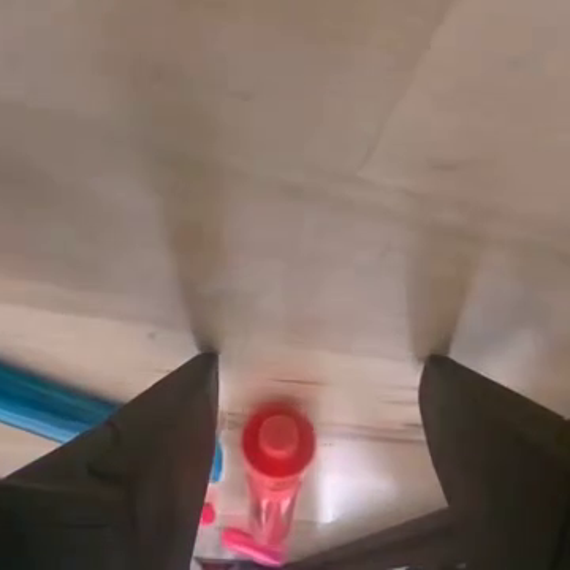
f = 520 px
(1) Compared with the red marker at <276, 474>, which side edge of the frame is the blue marker at <10, 393> farther from, right or left?
Solution: right
(2) If someone wants to set a spoon beside the blue marker at <10, 393> on the side opposite the gripper, which side, left or right, in the camera's view should they use?
Solution: left
